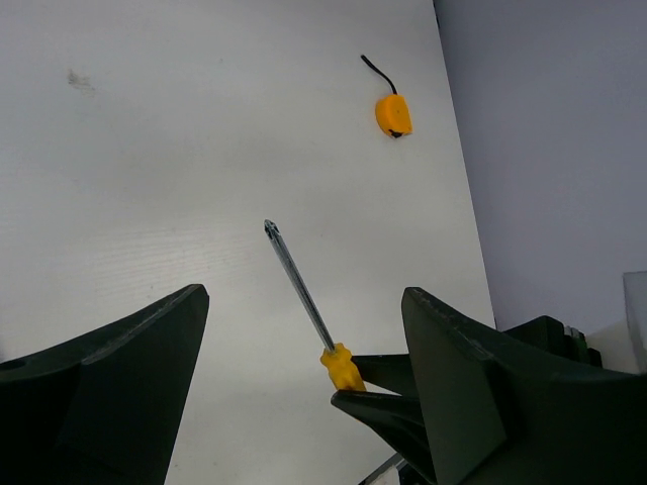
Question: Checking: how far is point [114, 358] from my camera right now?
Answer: 8 cm

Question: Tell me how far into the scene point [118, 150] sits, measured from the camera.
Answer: 32 cm

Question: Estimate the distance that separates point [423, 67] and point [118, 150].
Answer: 53 cm

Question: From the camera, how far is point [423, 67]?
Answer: 66 cm

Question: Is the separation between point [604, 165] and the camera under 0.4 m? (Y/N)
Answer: N

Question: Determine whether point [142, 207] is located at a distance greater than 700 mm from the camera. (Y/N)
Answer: N

